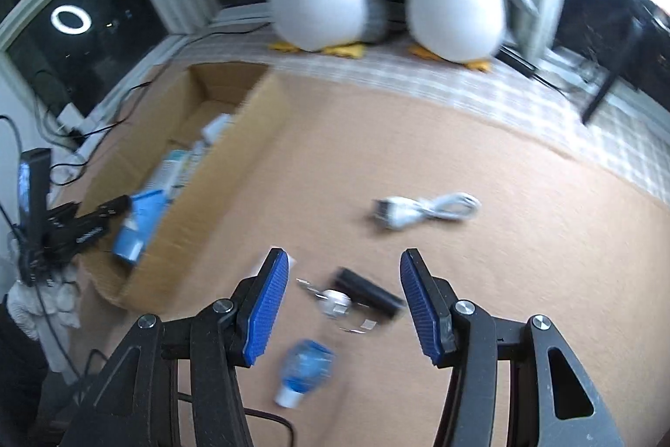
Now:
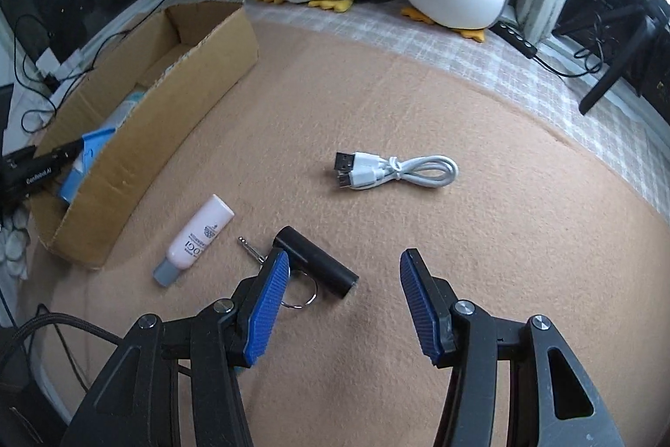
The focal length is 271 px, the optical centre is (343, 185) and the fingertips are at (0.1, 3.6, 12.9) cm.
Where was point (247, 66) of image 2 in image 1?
[281, 122]
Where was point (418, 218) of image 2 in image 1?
[448, 247]
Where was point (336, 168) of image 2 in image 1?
[376, 213]
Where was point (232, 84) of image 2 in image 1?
[270, 141]
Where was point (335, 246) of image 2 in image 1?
[383, 278]
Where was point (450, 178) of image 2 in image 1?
[474, 212]
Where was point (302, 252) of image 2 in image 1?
[357, 286]
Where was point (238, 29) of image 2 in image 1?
[271, 92]
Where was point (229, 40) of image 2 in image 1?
[265, 104]
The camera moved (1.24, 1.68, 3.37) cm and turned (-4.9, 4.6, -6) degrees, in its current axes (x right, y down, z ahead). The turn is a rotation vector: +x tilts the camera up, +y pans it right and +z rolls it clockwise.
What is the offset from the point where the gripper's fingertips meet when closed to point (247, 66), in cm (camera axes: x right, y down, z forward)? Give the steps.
Same point in image 1: (281, 122)
Lens distortion: too large to triangulate
Depth by eye ~ 22.3 cm
Right of the camera ~ -8.8 cm
Down from the camera ~ -11.0 cm
From the fingertips = (right, down, depth) - fingertips = (-8.8, -11.0, 22.3) - (0.1, 3.6, 12.9) = (-8.9, -14.6, 9.4) cm
Would the fingertips close on that exact spot? no
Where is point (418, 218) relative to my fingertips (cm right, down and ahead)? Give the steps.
Same point in image 1: (448, 247)
Lens distortion: too large to triangulate
Depth by eye ~ 16.4 cm
Right of the camera ~ 4.7 cm
Down from the camera ~ 2.1 cm
From the fingertips = (right, down, depth) - fingertips = (4.7, 2.1, 16.4) - (0.1, 3.6, 12.9) = (4.6, -1.5, 3.5) cm
Would the fingertips close on that exact spot? no
